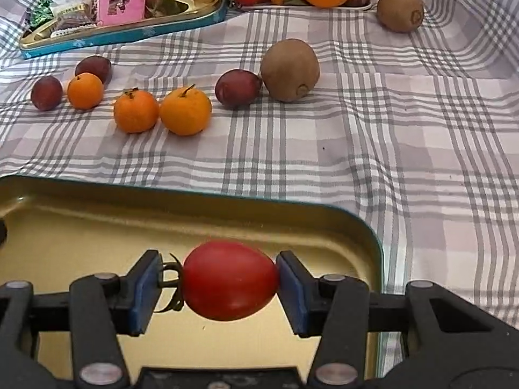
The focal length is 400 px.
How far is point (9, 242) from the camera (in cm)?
29.1
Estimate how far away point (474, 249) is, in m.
0.234
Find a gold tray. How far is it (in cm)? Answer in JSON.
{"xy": [69, 231], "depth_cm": 29.2}
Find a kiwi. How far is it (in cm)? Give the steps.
Position in the image: (290, 71)
Edge pixels: (276, 43), (303, 96)
Span in pixels = √((303 - 276)² + (96 - 43)²) = 59 px
Physical span ≈ 5.4 cm
Distance from the camera = focal length · physical span / span in pixels = 400 · 5.4 / 59 = 36.6 cm
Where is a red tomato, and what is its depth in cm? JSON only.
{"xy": [230, 280], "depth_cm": 12.4}
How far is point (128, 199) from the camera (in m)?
0.278
